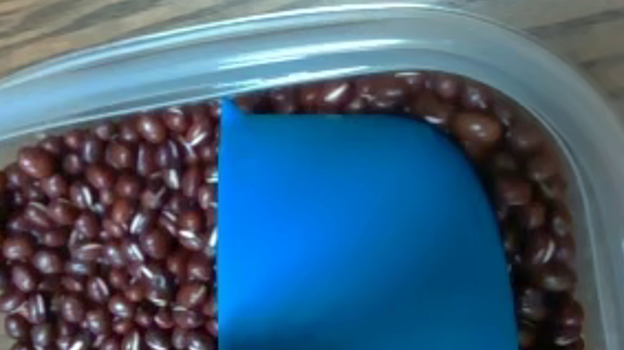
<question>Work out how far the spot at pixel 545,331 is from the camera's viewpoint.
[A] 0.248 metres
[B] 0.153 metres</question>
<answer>B</answer>
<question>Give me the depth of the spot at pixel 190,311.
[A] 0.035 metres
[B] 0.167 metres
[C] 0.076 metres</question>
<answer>B</answer>
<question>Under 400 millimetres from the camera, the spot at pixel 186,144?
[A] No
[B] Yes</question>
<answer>B</answer>
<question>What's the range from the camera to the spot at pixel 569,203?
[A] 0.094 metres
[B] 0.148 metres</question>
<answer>B</answer>
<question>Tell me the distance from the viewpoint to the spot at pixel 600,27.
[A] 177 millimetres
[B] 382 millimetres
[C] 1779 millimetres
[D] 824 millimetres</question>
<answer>A</answer>
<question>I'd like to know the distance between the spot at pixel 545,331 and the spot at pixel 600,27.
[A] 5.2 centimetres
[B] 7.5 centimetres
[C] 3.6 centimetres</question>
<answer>B</answer>
